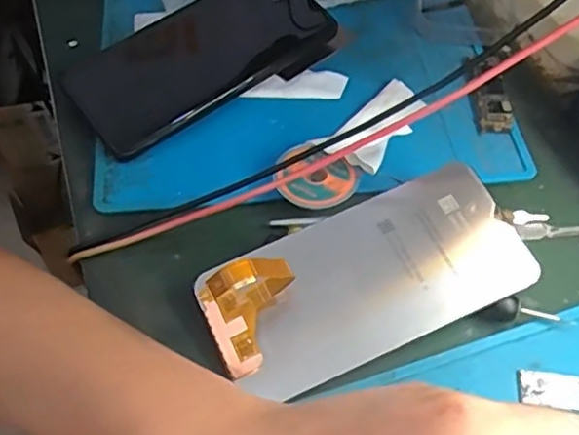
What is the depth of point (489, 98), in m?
0.371
